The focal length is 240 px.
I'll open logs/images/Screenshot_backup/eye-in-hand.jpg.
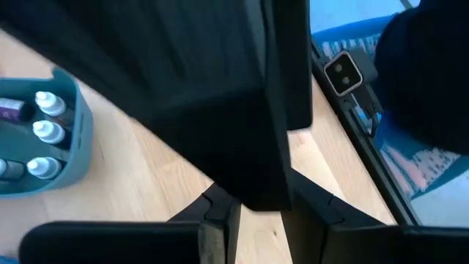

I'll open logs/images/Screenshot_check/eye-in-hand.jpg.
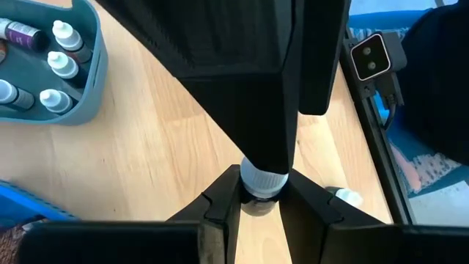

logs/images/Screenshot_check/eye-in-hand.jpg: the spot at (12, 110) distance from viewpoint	8 inches.
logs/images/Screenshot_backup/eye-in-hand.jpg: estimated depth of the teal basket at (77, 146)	8 inches.
